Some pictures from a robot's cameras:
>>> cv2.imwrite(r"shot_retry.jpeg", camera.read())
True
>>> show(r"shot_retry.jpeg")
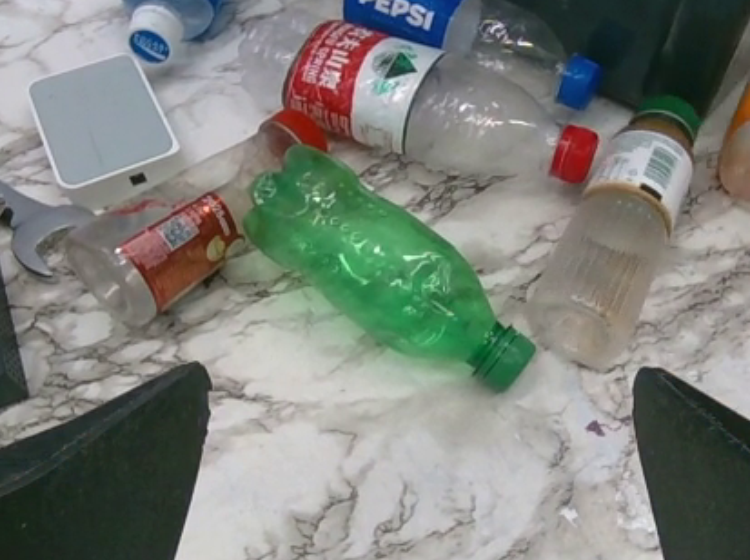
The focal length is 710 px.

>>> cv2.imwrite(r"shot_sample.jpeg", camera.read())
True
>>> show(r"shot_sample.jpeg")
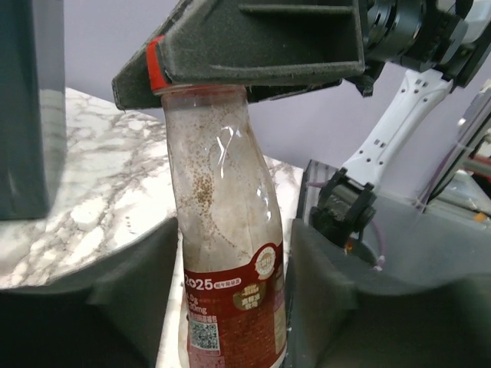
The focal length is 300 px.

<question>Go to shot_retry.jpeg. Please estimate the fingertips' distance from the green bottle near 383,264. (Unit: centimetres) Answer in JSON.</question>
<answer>{"estimate_cm": 19.3}</answer>
